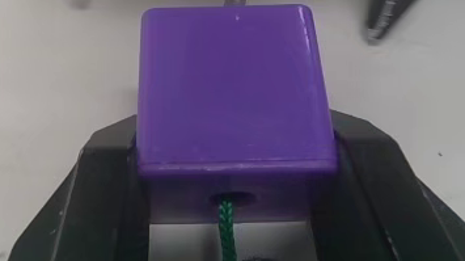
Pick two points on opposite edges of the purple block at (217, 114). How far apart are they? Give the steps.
Physical span ≈ 2.9 cm
Opposite edges: (137, 116), (330, 112)
Span in pixels = √((330 - 137)² + (116 - 112)²) = 193 px
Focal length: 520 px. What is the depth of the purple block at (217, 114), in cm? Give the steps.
Depth = focal length · physical span / span in pixels = 520 · 2.9 / 193 = 7.8 cm
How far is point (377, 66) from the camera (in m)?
0.105
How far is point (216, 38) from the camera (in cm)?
8.3
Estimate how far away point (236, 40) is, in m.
0.083
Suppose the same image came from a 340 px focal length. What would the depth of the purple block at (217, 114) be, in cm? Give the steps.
Depth = focal length · physical span / span in pixels = 340 · 2.9 / 193 = 5.1 cm
